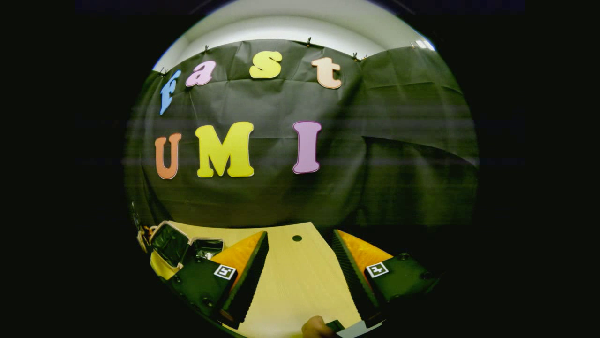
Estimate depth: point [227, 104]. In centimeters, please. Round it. About 67 cm
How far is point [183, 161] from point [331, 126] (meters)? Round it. About 0.89 m
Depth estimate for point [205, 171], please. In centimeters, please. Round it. About 73 cm
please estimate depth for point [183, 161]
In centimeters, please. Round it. About 69 cm
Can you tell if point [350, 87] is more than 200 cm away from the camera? No
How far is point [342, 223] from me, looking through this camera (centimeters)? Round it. About 104 cm
